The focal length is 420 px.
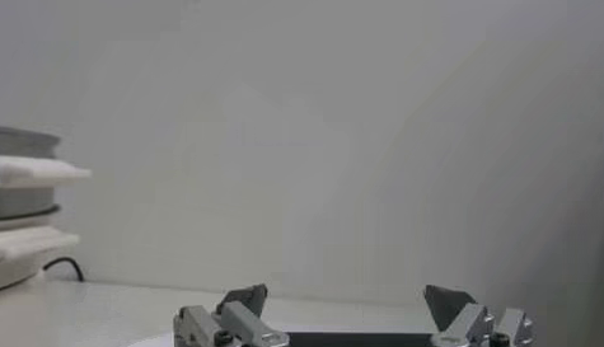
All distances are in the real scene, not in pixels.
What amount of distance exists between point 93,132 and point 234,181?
0.240 m

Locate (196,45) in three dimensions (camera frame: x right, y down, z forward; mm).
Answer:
(-165, -201, 677)

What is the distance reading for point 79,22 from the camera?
0.692m

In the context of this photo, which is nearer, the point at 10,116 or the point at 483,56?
the point at 483,56

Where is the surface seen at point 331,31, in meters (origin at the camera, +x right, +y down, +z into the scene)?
(0.047, -0.221, 0.659)

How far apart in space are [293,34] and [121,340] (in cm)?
48.7

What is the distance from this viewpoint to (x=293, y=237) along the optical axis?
0.670 metres

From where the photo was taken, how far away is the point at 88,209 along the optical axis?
27.30 inches

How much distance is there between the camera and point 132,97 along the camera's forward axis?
686 mm

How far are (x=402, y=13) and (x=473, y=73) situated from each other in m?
0.145

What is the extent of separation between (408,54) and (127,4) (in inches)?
17.69

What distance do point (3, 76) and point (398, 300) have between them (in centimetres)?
73.2

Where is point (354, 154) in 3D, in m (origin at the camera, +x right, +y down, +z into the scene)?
(0.084, -0.030, 0.661)

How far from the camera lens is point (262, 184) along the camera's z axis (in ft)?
2.205

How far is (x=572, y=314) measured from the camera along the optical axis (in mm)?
651

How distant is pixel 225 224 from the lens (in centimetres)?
67.7

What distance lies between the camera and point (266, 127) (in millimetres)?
670

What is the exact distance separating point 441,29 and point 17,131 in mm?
570

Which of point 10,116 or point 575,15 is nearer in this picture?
point 575,15

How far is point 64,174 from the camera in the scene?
35.5 centimetres
